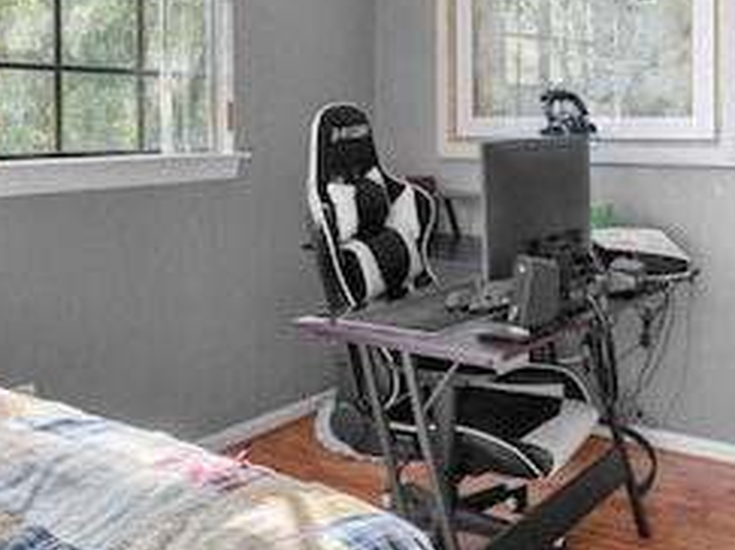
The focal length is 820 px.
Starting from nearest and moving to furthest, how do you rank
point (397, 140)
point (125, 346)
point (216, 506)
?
point (216, 506) < point (125, 346) < point (397, 140)

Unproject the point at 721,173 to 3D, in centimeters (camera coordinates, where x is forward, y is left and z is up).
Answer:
(283, -131, 37)

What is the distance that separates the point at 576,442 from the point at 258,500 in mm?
1161

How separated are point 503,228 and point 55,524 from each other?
1188 mm

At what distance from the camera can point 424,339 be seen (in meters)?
1.90

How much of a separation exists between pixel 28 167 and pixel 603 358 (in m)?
1.90

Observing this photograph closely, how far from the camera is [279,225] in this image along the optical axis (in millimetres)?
3456

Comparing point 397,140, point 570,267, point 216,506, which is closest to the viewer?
point 216,506

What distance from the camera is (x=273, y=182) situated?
341 centimetres

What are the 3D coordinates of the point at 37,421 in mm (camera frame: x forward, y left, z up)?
(1496, 522, -222)

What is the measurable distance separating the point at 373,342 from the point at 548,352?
2.26 feet

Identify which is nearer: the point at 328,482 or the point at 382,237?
the point at 382,237

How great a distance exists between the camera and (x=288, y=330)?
11.6ft

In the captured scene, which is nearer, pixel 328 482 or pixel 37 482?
pixel 37 482

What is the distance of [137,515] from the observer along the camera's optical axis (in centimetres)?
115

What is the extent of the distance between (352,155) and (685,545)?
4.99 ft

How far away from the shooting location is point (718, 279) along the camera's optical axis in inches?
114

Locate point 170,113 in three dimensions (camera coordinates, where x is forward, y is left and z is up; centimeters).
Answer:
(308, 70, 61)

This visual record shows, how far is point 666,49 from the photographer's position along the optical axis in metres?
2.85

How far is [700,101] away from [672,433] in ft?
4.17

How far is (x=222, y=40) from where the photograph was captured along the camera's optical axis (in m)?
3.13

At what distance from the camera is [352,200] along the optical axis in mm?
2433
